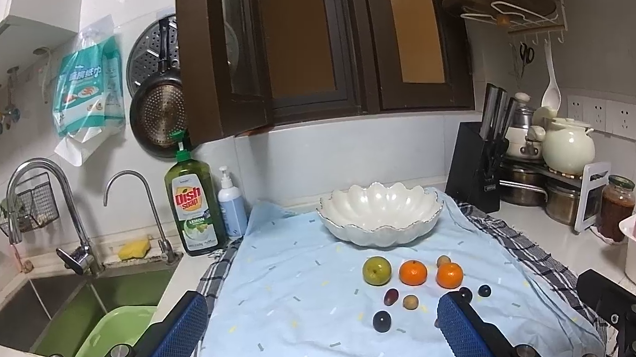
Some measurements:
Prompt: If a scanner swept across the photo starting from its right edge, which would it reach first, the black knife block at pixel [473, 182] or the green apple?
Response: The black knife block.

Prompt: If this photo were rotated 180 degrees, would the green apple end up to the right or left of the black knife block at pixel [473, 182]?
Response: Right.

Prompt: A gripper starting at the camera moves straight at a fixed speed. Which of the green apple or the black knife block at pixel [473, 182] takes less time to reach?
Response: The green apple.

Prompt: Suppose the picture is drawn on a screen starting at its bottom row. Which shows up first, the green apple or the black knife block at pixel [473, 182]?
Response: The green apple.

